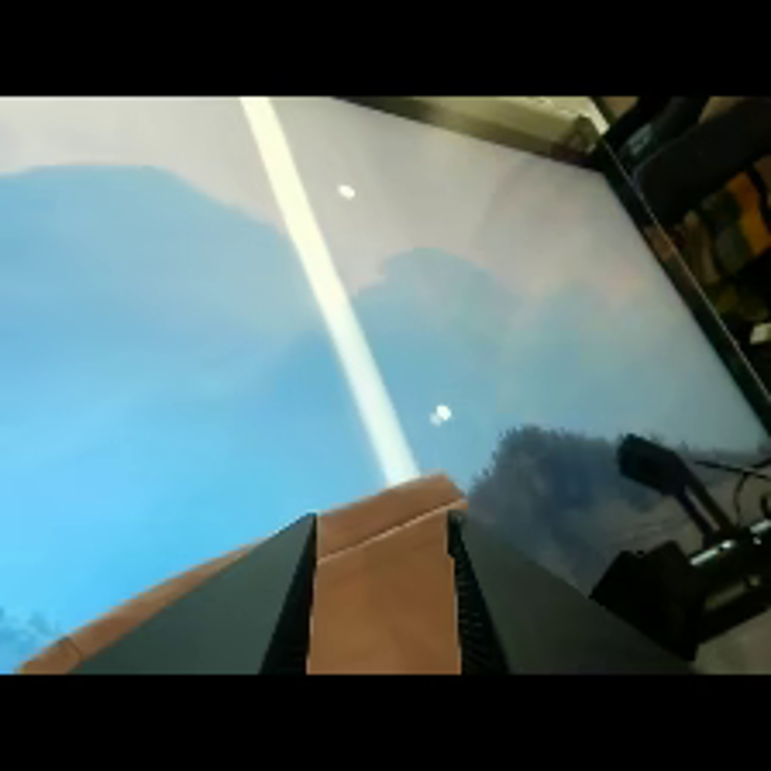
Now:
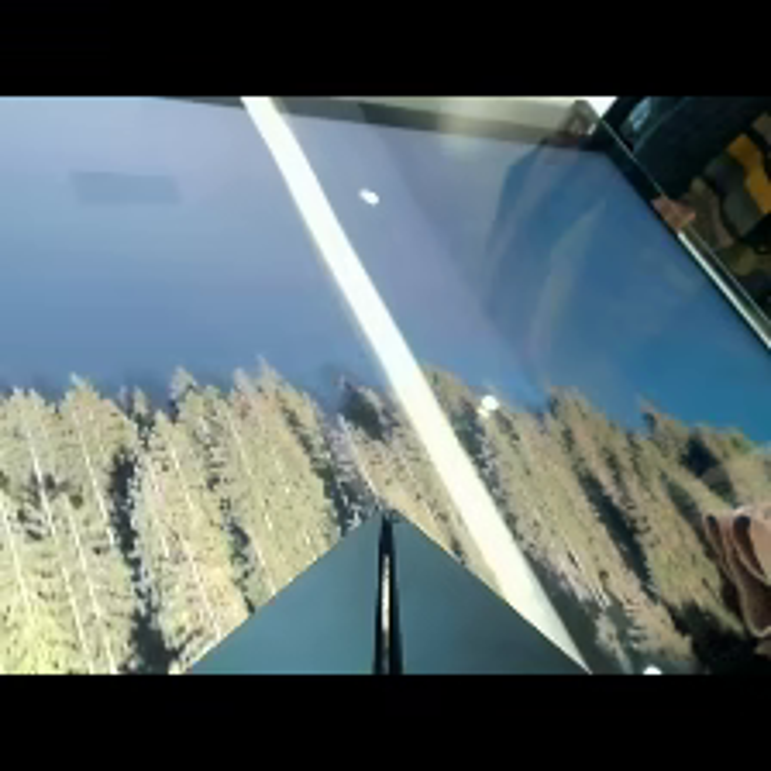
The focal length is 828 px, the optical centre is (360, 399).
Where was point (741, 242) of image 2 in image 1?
[727, 280]
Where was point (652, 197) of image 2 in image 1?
[644, 223]
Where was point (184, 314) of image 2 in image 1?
[144, 280]
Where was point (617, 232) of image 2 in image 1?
[606, 254]
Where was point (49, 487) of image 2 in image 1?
out of view
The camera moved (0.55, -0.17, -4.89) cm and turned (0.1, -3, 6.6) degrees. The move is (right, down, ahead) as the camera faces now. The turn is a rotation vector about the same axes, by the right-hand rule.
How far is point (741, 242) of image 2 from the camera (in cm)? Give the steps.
In image 1: (727, 280)
Lens distortion: small
With the camera's turn undone = (727, 280) rotated by (-0.1, 3, -6.6) degrees = (763, 234)
Shift in x = 763 − 741 = 22 px
Pixels from centre = 763 − 360 = 403 px
Depth = (focal length × move right − pixels from centre × move ahead) / shift = (828 × 0.55 − 403 × (-4.89)) / 22 = (455.4 − (-1970.67)) / 22 = 2426.07 / 22 = 110.3 cm
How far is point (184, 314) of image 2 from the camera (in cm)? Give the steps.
In image 1: (144, 280)
Lens distortion: small
With the camera's turn undone = (144, 280) rotated by (-0.1, 3, -6.6) degrees = (178, 306)
Shift in y = 306 − 314 = -8 px, too small to triangulate
Estimated depth ≈ 66.7 cm
